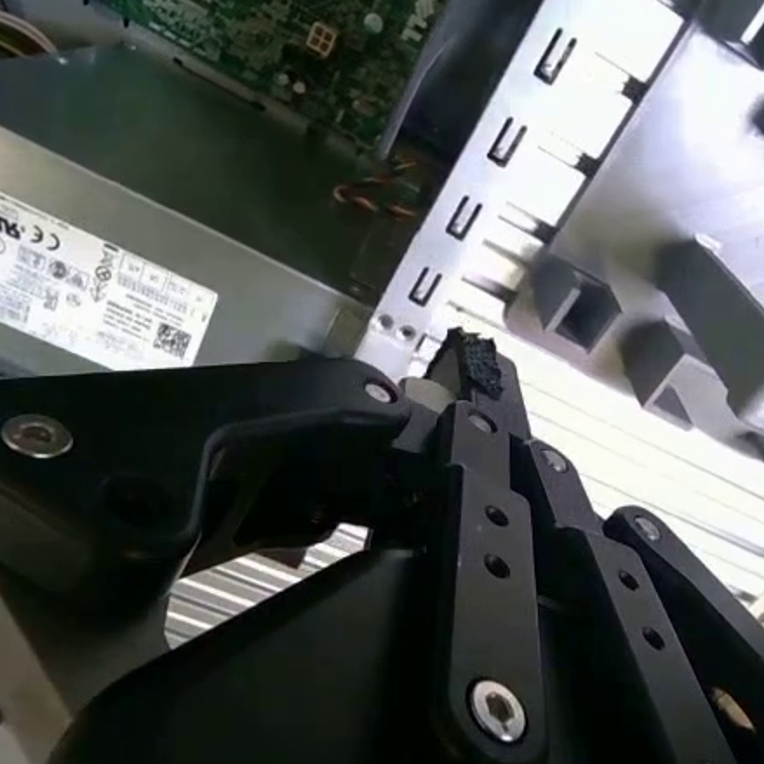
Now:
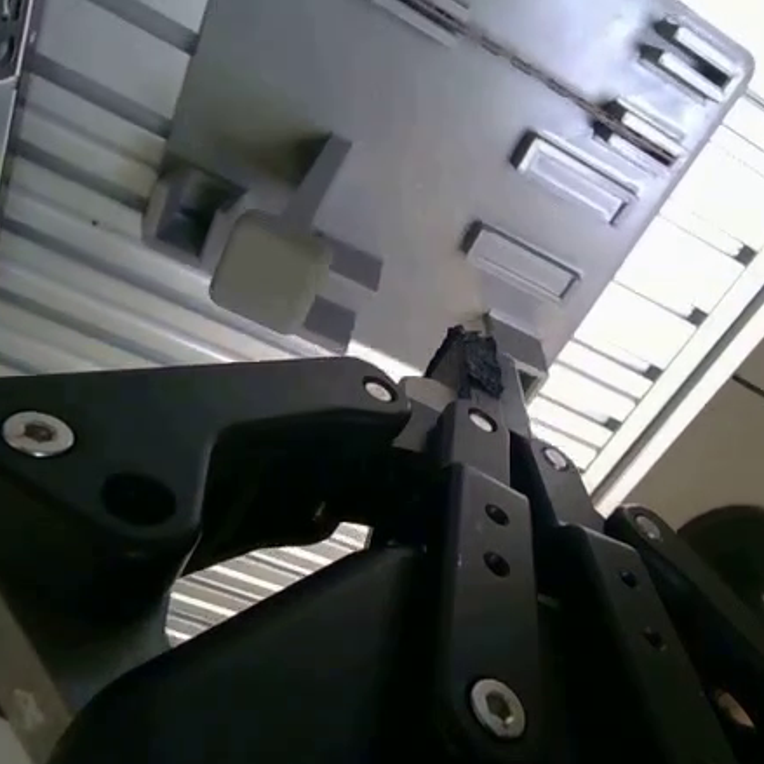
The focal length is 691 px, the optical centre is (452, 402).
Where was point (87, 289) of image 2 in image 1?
hidden
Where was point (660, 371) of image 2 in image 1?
out of view
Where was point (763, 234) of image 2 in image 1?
out of view
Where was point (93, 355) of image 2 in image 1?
hidden
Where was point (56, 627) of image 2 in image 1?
on the gripper
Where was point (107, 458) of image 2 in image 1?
on the gripper
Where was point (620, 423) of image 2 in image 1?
out of view
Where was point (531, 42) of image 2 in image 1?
out of view
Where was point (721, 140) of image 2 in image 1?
out of view
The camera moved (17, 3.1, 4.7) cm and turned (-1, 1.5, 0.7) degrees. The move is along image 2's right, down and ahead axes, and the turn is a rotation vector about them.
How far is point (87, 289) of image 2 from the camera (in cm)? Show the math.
Same point in image 1: hidden, so can't triangulate
Estimated depth ≈ 35.3 cm
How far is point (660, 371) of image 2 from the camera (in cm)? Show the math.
Same point in image 1: out of view, so can't triangulate
Estimated depth ≈ 38.9 cm
